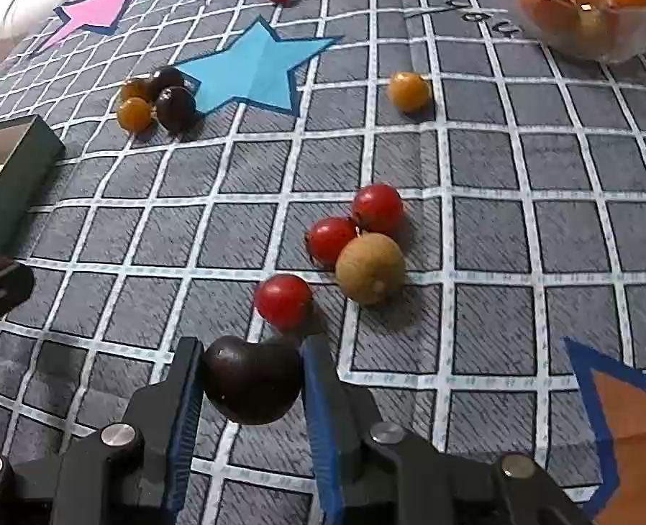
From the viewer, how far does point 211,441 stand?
158mm

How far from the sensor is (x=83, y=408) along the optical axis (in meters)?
0.172

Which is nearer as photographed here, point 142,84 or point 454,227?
point 454,227

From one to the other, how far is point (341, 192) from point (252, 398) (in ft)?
0.405

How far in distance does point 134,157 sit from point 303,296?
15.7cm

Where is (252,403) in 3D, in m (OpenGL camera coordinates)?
(-0.017, -0.037, -0.109)

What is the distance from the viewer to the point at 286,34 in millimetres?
290

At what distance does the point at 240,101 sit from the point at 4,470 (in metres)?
0.245

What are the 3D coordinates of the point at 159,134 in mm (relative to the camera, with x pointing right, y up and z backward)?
(-103, 82, -260)

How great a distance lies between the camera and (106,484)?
58 mm

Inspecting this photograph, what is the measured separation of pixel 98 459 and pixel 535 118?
238 millimetres

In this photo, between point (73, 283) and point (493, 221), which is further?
point (73, 283)

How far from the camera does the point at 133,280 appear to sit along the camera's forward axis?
204 millimetres

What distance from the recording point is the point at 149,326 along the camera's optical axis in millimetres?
189

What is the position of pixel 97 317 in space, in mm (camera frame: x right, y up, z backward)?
(-110, -28, -196)

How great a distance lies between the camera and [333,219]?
18.1 centimetres

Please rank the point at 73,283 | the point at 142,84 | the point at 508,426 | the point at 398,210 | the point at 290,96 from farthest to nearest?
the point at 142,84 → the point at 290,96 → the point at 73,283 → the point at 398,210 → the point at 508,426

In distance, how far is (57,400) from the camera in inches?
6.92

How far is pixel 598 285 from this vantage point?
6.29 inches

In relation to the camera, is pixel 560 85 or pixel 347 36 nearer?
pixel 560 85

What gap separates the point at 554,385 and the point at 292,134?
0.179 meters

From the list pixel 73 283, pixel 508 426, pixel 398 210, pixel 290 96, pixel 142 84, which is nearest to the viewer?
pixel 508 426

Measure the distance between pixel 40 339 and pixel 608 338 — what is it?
0.265 meters
